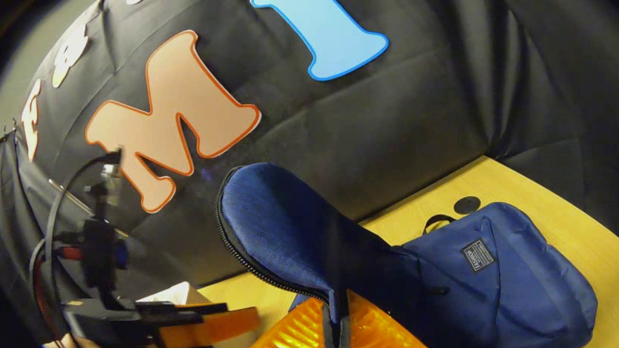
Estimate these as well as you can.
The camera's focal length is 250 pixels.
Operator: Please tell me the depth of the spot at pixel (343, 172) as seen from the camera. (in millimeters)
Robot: 510 millimeters
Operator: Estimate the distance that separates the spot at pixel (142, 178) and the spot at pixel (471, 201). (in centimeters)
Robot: 73.1 centimeters
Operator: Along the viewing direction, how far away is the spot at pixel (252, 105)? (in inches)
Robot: 17.5 inches
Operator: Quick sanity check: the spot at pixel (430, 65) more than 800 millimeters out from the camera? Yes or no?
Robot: No
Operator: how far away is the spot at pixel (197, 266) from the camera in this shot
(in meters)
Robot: 0.628 meters
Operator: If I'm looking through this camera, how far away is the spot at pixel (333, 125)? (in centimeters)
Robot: 46.7 centimeters
